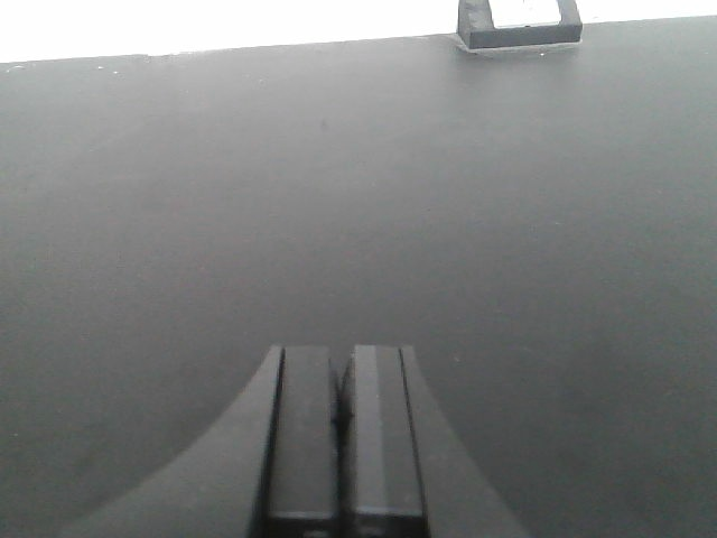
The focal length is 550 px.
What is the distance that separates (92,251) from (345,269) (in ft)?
0.63

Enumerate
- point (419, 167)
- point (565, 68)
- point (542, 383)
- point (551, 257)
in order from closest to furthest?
1. point (542, 383)
2. point (551, 257)
3. point (419, 167)
4. point (565, 68)

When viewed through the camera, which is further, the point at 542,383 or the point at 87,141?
the point at 87,141

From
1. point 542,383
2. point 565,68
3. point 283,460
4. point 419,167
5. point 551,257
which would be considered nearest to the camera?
point 283,460

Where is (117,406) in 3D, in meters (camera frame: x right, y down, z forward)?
(-0.117, 0.083, 0.285)

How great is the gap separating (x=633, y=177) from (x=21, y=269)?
0.47m

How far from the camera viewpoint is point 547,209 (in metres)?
0.40

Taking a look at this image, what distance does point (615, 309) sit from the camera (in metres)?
0.32

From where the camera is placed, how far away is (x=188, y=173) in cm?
49.9

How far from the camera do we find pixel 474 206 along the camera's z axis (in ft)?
1.36

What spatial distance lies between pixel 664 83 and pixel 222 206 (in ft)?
1.66

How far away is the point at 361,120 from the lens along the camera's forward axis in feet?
1.92

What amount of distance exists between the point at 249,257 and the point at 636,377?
9.81 inches

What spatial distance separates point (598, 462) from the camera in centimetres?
23.4

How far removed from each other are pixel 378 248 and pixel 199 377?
14.8cm

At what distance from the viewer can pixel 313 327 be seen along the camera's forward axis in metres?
0.33

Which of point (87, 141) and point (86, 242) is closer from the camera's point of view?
point (86, 242)

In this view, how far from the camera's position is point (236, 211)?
0.44 meters

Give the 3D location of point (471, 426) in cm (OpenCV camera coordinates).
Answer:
(6.1, 8.8, 26.8)

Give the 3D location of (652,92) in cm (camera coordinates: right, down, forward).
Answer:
(32.8, -16.2, 59.6)

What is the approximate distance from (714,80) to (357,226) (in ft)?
1.59

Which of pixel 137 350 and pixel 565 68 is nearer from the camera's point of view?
pixel 137 350

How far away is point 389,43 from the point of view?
0.80 m
